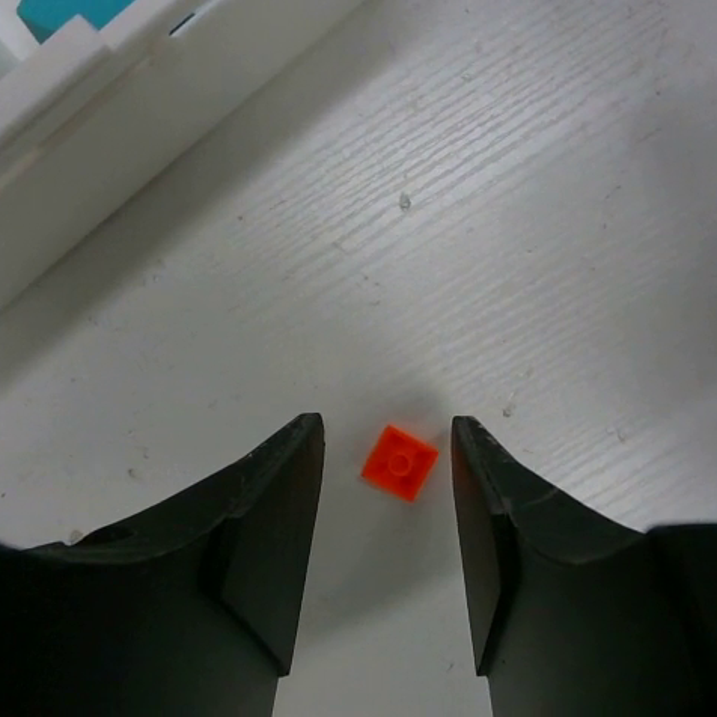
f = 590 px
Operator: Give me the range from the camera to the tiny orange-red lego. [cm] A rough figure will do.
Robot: 16
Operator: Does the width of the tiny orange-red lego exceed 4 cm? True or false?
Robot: false
